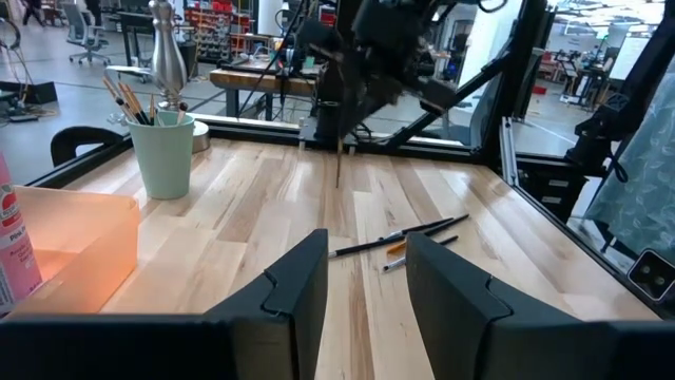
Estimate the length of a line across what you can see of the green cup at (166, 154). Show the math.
Actual span: about 6.8 cm
Endpoints: (139, 163), (190, 148)
Apparent span = sqrt((190 - 139)^2 + (163 - 148)^2) = 53 px
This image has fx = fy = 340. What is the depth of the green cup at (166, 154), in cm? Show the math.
Depth = focal length * actual span / apparent span = 340 * 6.8 / 53 = 43.6 cm
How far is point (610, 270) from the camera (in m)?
0.433
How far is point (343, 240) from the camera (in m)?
0.435
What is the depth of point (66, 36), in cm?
471.9
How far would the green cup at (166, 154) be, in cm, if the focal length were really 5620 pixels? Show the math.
Depth = focal length * actual span / apparent span = 5620 * 6.8 / 53 = 721.1 cm
